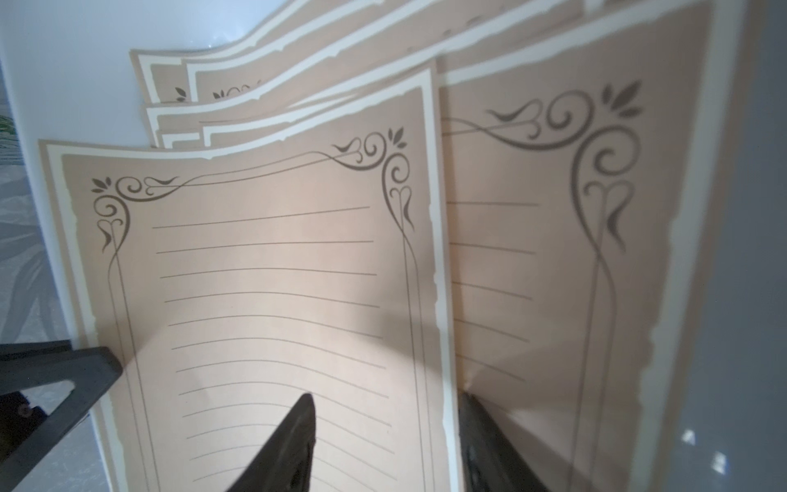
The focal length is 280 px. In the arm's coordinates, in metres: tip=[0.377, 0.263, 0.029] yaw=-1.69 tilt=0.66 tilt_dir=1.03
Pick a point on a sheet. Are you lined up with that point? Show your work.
Sheet: at (258, 281)
Where the gripper would land if it went straight down: (406, 383)
Error right in the picture ≈ -0.078 m
Error up in the picture ≈ 0.026 m
Picture right, in the arm's axes = (cos(yaw), sin(yaw)) = (cos(-1.69), sin(-1.69)) = (-0.119, -0.993)
Picture up, in the arm's axes = (-sin(yaw), cos(yaw)) = (0.993, -0.119)
Move = error right · picture right + error up · picture up = -0.078 · (-0.119, -0.993) + 0.026 · (0.993, -0.119) = (0.035, 0.074) m
Target = tip + move = (0.377, 0.263) + (0.035, 0.074) = (0.412, 0.337) m
Length of the move = √(0.035² + 0.074²) = 0.082 m
Lined up (within 0.02 m)? 0.082 ≥ 0.02, so no
